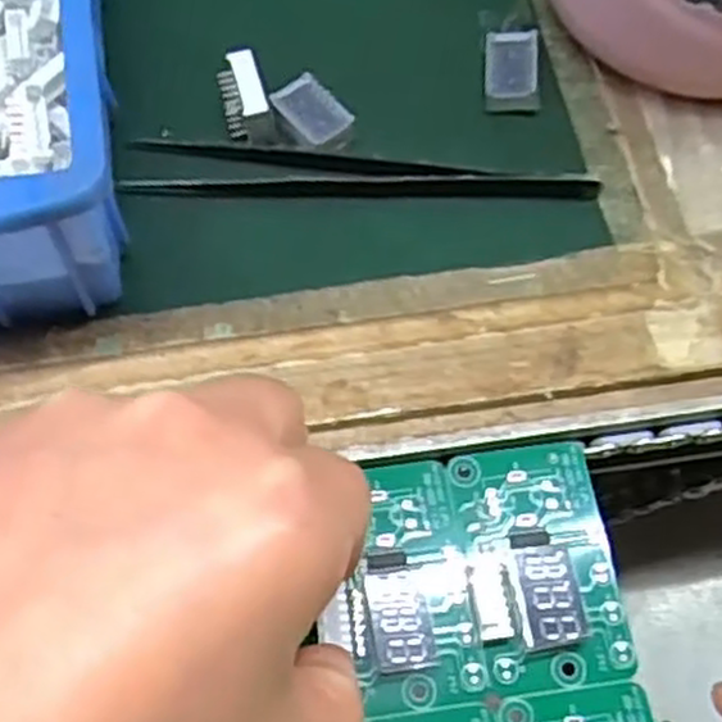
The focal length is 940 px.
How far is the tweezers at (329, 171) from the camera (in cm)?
26.8
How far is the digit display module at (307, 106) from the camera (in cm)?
27.4
